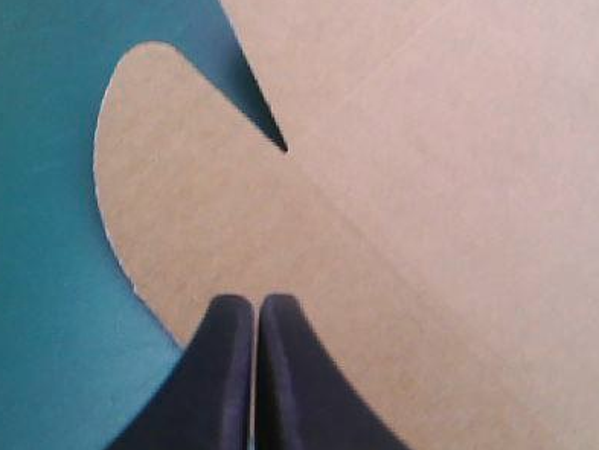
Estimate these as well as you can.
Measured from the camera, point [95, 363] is 35.4 cm away.
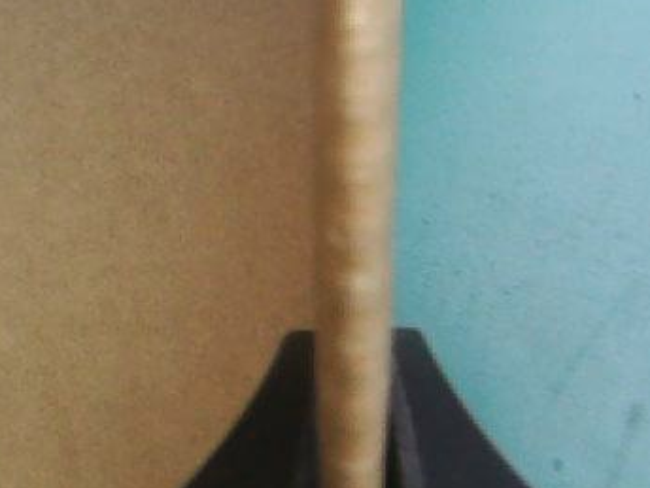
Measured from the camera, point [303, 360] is 11.0 cm away.
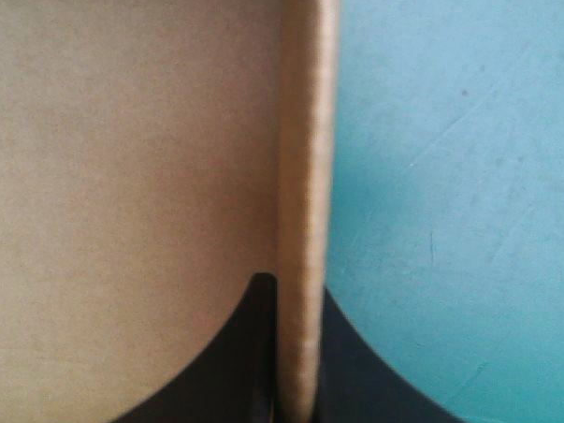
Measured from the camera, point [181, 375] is 7.5 cm away.
